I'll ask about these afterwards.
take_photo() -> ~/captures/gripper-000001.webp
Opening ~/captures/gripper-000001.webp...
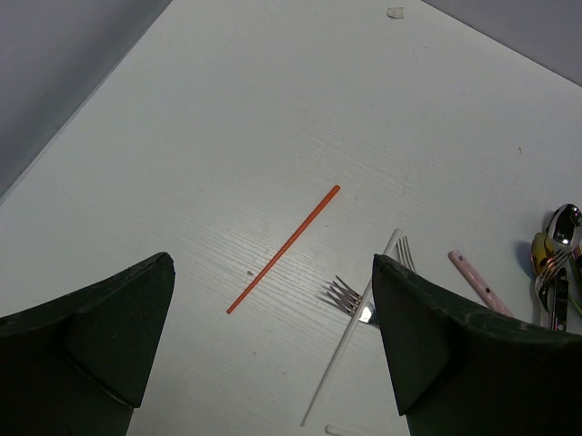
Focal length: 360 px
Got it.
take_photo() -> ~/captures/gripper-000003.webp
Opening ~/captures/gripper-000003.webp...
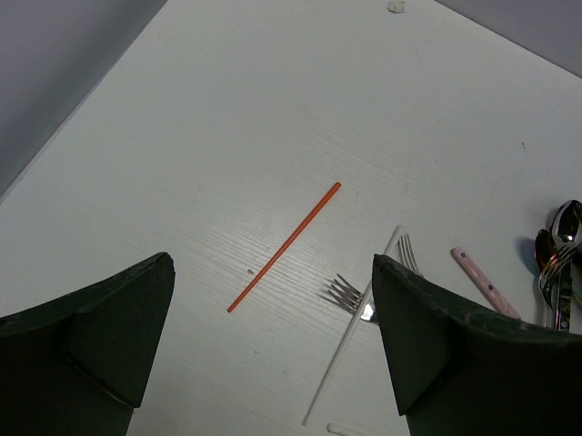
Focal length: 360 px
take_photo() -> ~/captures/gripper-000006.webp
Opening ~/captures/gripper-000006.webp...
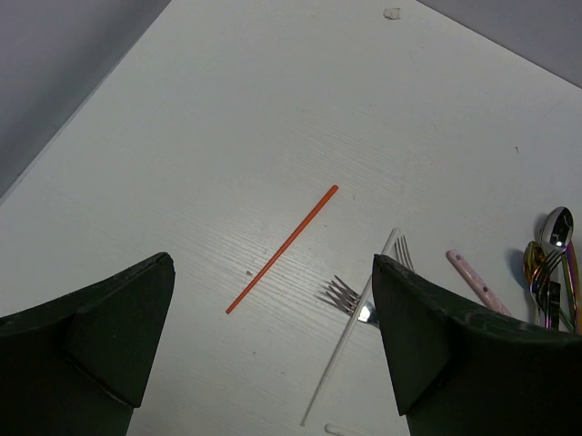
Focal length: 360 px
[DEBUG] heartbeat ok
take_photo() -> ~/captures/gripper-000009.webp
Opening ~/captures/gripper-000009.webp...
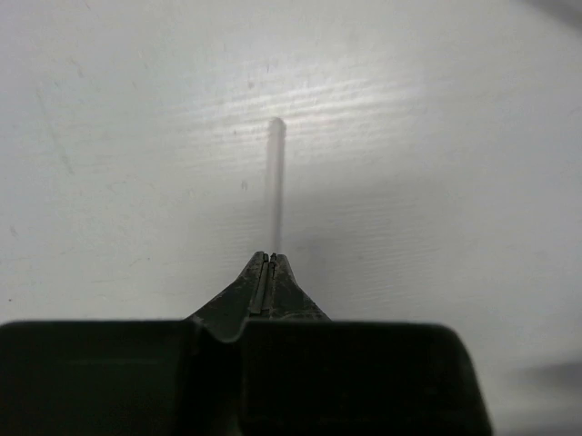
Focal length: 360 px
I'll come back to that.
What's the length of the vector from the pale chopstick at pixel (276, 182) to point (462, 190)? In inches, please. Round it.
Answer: 5 in
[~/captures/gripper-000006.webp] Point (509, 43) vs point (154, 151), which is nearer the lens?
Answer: point (154, 151)
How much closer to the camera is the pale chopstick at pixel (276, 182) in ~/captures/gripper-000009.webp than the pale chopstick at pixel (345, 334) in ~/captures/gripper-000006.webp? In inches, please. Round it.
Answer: 5 in
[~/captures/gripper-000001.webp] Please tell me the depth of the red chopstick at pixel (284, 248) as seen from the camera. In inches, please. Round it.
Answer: 15 in
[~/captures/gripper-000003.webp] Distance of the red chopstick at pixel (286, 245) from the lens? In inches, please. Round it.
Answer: 15 in
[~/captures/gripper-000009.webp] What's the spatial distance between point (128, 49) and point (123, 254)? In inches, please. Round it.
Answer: 5 in
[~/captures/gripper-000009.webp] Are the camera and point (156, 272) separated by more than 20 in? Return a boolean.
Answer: false
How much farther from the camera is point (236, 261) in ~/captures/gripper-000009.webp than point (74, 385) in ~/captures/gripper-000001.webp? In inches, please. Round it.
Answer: 7 in
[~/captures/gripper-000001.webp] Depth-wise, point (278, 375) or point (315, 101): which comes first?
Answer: point (278, 375)
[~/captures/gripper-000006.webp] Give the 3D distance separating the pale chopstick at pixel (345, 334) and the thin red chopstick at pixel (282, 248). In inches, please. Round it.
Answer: 4 in
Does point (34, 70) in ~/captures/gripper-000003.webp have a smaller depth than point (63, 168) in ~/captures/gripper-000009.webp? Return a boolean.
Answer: false
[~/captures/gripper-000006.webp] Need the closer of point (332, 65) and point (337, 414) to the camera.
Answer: point (337, 414)
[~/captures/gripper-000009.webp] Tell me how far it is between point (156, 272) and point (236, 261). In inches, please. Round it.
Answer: 2 in
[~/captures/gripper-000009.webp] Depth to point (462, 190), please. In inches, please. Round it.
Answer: 9 in
